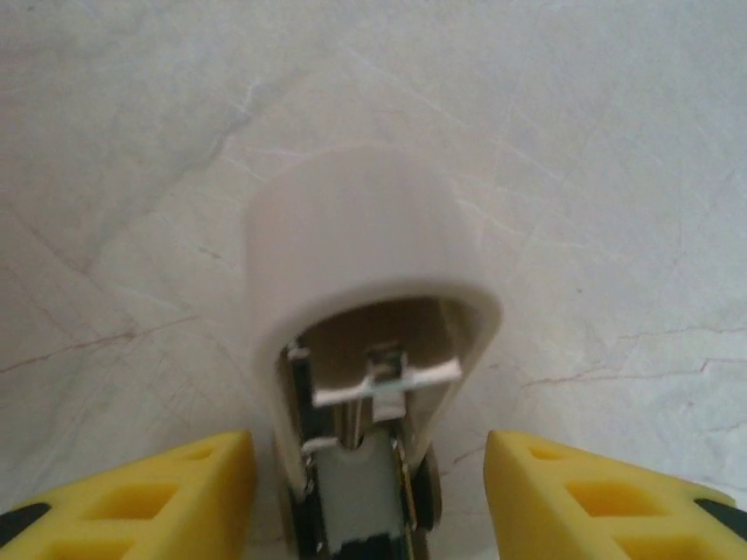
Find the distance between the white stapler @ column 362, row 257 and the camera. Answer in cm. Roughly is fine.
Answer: 3
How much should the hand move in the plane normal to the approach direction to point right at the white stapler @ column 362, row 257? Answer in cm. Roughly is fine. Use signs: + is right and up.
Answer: (0, 6)
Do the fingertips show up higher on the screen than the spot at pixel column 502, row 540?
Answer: yes
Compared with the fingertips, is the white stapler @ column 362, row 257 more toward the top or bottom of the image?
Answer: top
